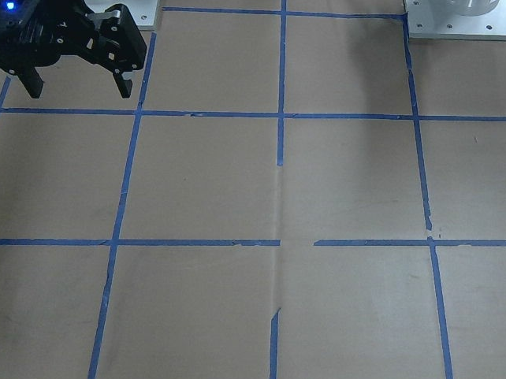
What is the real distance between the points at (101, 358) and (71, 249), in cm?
17.5
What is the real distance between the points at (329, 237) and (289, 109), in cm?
25.1
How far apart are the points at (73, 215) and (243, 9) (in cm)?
50.7
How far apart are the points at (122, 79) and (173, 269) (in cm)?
37.3
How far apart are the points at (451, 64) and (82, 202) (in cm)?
69.5
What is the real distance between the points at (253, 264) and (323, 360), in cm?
17.5
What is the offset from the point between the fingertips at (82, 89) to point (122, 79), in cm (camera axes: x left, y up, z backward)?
-4.9, 0.7, 2.2
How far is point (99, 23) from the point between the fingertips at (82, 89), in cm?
10.6
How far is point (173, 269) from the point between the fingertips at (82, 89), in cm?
35.2
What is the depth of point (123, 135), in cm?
93.7
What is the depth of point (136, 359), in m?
0.76
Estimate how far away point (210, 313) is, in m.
0.80
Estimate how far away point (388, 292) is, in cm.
82.3
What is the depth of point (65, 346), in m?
0.77
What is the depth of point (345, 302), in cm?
80.8
